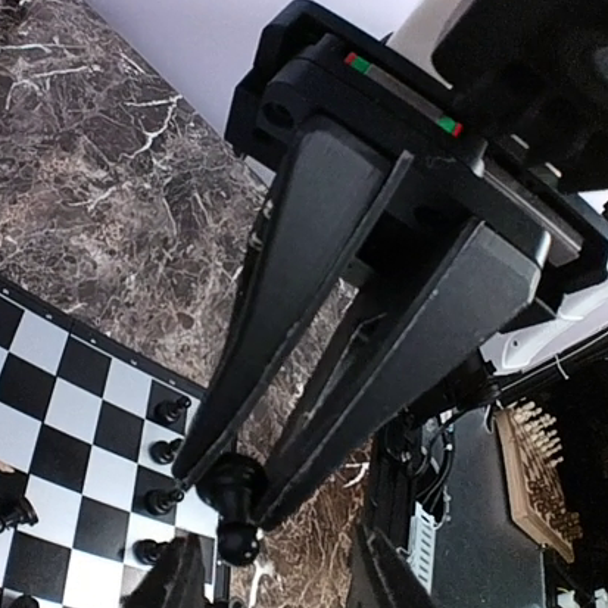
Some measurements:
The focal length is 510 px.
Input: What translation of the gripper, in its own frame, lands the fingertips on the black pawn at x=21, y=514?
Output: left: 12.1 centimeters, down: 9.7 centimeters and forward: 8.2 centimeters
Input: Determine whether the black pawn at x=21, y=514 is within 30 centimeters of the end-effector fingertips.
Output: yes
